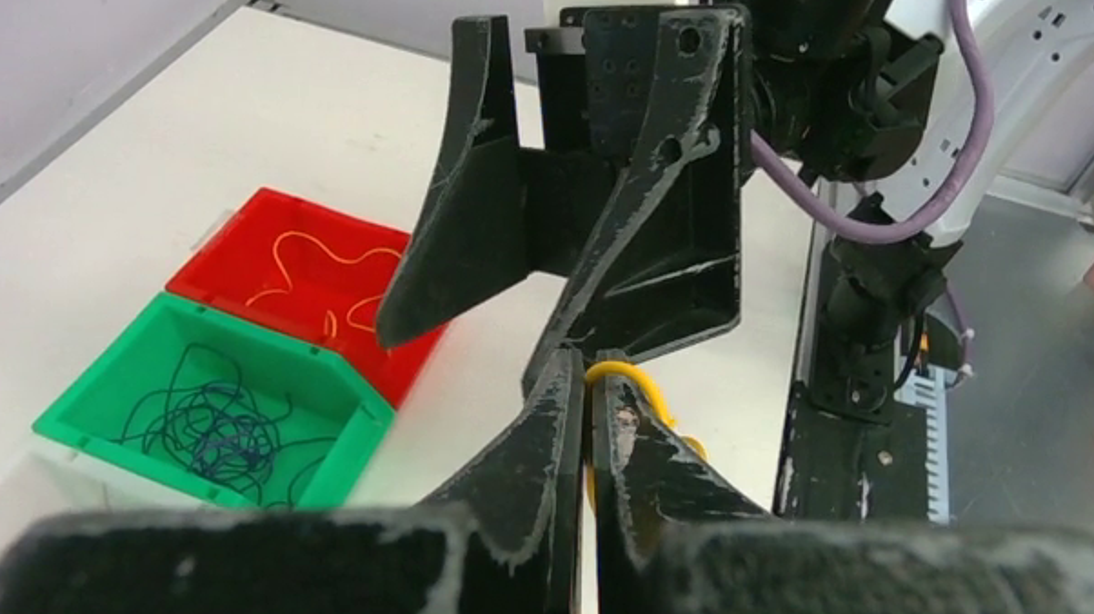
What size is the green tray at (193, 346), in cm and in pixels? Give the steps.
Physical span ~ 18.6 cm
Edges: (94, 361), (366, 463)
Apparent span = sqrt((366 - 94)**2 + (463 - 361)**2) = 290 px
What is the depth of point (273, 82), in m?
0.841
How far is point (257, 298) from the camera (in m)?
0.605
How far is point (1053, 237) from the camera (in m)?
0.840
